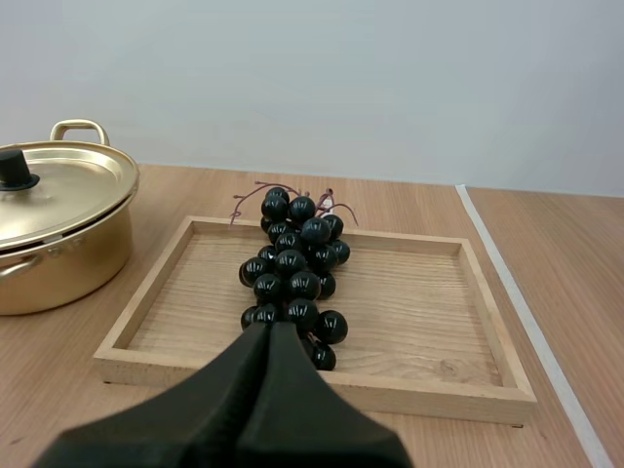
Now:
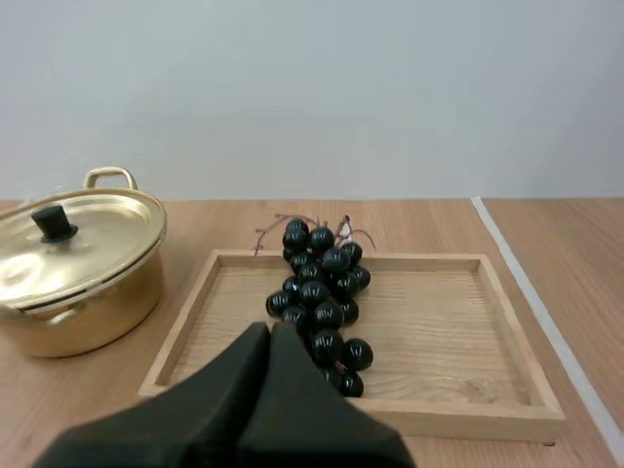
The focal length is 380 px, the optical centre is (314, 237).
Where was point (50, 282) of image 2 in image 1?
[3, 231]
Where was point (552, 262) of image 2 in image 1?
[530, 252]
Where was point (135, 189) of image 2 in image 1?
[106, 145]
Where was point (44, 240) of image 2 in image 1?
[1, 187]
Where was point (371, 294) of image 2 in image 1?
[350, 271]
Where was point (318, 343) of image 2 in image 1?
[291, 312]
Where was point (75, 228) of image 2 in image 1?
[36, 178]
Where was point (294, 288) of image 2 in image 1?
[270, 257]
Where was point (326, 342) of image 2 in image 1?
[299, 312]
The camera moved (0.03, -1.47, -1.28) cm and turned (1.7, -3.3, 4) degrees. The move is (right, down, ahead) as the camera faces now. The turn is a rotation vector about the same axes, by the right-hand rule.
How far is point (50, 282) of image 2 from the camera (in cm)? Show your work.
In image 1: (3, 231)
Lens distortion: small
Corrected for the turn = (3, 231) rotated by (-1.7, 3.3, -4) degrees = (38, 262)
Parallax in y = 262 − 282 = -20 px
Pixels from centre = 262 − 237 = 25 px
Depth = (focal length × move down − pixels from centre × move ahead) ÷ parallax = (380 × (-1.47) − 25 × (-1.28)) ÷ (-20) = (-558.6 − (-32)) ÷ (-20) = -526.6 ÷ (-20) = 26.3 cm
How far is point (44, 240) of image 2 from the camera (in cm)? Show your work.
In image 1: (1, 187)
Lens distortion: small
Corrected for the turn = (1, 187) rotated by (-1.7, 3.3, -4) degrees = (35, 221)
Parallax in y = 221 − 240 = -19 px
Pixels from centre = 221 − 237 = -16 px
Depth = (focal length × move down − pixels from centre × move ahead) ÷ parallax = (380 × (-1.47) − (-16) × (-1.28)) ÷ (-19) = (-558.6 − 20.48) ÷ (-19) = -579.08 ÷ (-19) = 30.5 cm
